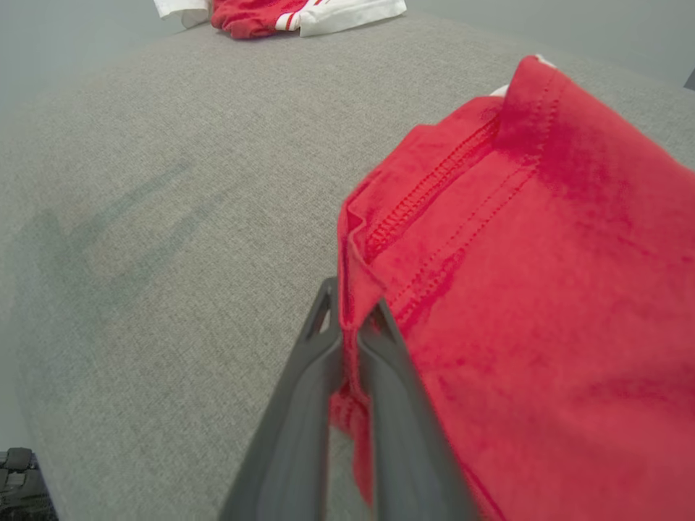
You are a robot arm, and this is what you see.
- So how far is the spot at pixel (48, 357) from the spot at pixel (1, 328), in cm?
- 4.8 centimeters
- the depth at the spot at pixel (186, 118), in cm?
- 27.3 centimeters
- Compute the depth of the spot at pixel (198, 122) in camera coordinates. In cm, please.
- 26.8 centimeters
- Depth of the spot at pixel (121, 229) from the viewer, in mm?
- 214 millimeters
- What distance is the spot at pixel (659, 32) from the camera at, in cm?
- 46.6 centimeters
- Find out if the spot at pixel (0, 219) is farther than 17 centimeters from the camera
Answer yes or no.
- Yes
